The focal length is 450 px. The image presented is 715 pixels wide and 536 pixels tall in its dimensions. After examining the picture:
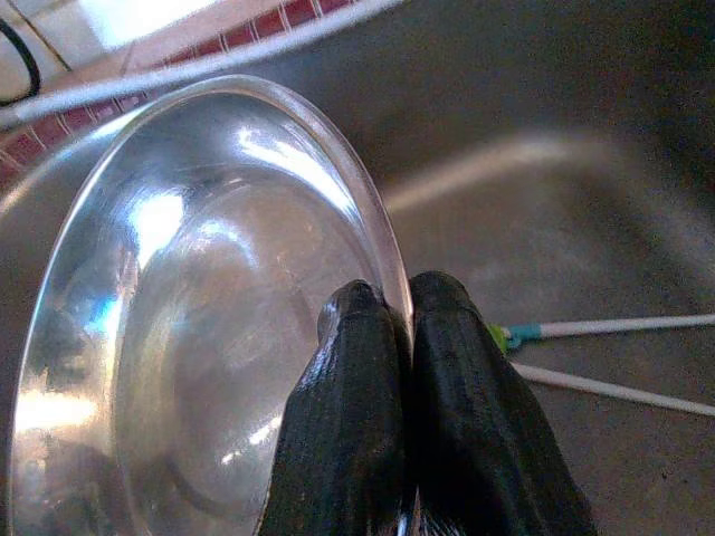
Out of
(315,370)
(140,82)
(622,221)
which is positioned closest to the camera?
(315,370)

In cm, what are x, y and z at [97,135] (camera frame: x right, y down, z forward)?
(-15.8, -7.6, 27.0)

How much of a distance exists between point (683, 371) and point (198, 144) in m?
0.25

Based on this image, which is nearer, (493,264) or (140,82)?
(140,82)

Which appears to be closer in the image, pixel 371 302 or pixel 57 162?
pixel 371 302

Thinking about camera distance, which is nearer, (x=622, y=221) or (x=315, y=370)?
(x=315, y=370)

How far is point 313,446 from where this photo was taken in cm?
5.8

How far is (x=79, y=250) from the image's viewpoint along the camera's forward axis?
182mm

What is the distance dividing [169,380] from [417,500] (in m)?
0.13

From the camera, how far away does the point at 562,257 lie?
0.29m

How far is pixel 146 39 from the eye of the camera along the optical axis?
318 millimetres

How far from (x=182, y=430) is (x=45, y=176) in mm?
202

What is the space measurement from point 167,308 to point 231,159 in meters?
0.07

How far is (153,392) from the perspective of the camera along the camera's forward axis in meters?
0.17

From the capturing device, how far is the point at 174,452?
0.531 ft

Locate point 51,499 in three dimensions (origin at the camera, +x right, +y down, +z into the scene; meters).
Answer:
(-0.113, 0.088, 0.164)

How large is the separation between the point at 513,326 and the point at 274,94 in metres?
0.22

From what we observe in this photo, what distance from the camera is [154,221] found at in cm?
17.8

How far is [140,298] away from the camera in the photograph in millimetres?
183

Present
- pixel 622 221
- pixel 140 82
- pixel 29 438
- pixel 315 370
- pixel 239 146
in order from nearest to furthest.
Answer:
pixel 315 370 < pixel 239 146 < pixel 29 438 < pixel 140 82 < pixel 622 221

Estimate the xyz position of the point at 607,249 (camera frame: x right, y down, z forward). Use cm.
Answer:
(15.9, -0.7, 28.4)

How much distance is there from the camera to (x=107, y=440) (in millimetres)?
175
